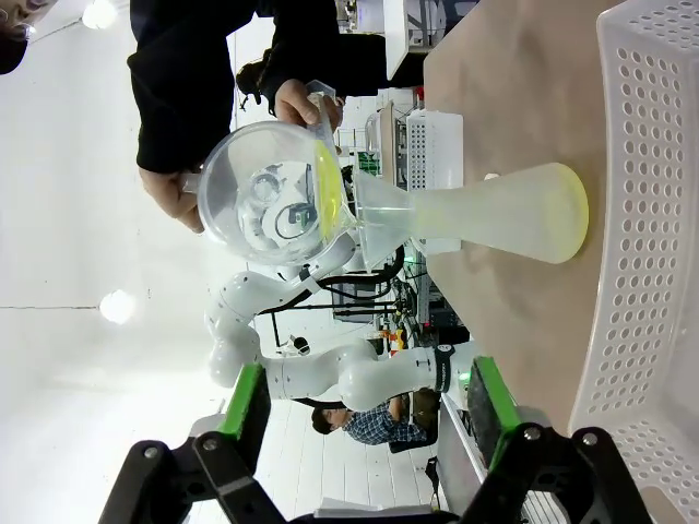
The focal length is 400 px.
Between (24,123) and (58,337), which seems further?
(58,337)

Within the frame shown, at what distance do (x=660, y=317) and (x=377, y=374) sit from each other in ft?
2.491

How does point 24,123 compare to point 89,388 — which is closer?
point 24,123

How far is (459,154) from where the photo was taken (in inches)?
28.14

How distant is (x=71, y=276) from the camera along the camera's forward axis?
4191 mm

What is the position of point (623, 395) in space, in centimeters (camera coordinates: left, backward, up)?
(-20.0, -23.2, -9.4)

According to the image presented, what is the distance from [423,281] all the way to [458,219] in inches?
68.21

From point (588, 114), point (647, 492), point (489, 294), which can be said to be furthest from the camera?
point (489, 294)

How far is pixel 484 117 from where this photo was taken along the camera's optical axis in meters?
0.584

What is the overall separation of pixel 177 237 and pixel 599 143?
4.941 metres

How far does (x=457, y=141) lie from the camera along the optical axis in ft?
2.312

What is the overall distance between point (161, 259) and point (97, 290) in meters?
1.030

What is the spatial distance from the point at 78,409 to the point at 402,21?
4784 millimetres

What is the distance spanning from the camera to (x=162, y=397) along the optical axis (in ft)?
13.269

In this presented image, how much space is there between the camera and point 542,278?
43.7 centimetres

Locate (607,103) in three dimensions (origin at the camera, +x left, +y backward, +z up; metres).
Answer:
(-0.151, -0.183, 0.098)

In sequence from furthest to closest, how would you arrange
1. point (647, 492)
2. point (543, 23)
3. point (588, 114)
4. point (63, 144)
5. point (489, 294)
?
1. point (63, 144)
2. point (489, 294)
3. point (543, 23)
4. point (588, 114)
5. point (647, 492)

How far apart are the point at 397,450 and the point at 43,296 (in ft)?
14.814

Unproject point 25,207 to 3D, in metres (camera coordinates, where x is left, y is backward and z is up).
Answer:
(3.882, -3.492, 0.724)

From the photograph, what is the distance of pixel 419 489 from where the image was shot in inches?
119.49

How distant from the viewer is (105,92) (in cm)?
377.8

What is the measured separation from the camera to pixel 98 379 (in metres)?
4.120

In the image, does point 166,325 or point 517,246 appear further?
point 166,325
